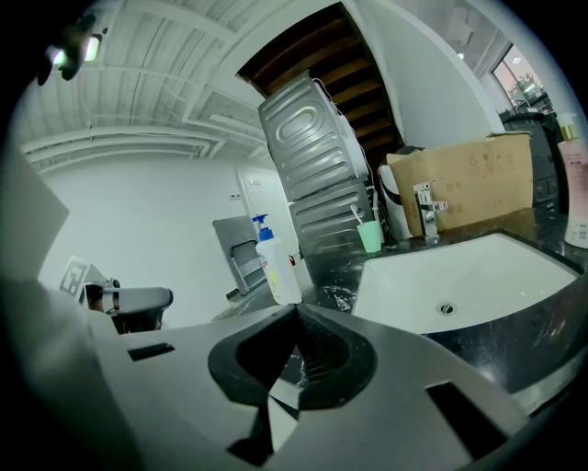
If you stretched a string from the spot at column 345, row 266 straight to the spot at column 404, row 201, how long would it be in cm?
54.3
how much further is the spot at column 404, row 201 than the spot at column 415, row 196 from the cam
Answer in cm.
25.9
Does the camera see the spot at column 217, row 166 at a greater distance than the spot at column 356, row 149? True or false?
true
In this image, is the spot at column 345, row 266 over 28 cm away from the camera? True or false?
true
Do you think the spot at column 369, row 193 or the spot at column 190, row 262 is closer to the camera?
spot at column 369, row 193
